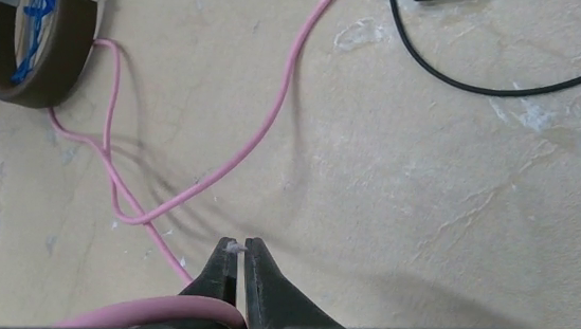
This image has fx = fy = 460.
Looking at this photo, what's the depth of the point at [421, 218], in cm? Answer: About 18.7 centimeters.
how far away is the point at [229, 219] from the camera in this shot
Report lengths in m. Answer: The depth is 0.242 meters.
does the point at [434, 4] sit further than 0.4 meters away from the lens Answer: No.
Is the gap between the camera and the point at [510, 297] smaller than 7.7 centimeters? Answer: No.
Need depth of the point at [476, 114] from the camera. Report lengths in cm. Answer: It's about 18.3 centimeters away.
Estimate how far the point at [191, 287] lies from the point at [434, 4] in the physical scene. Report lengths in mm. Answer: Approximately 161 millimeters.
